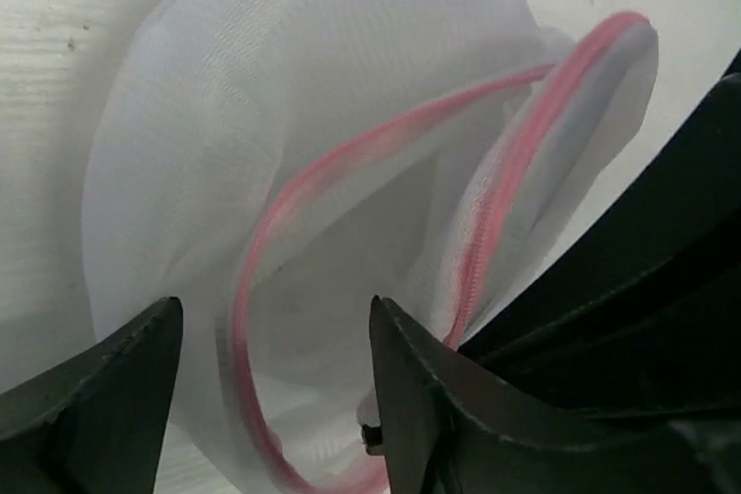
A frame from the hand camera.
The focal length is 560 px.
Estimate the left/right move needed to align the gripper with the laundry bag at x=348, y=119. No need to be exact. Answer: right 2 centimetres
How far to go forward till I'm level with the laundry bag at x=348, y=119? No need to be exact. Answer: 8 centimetres
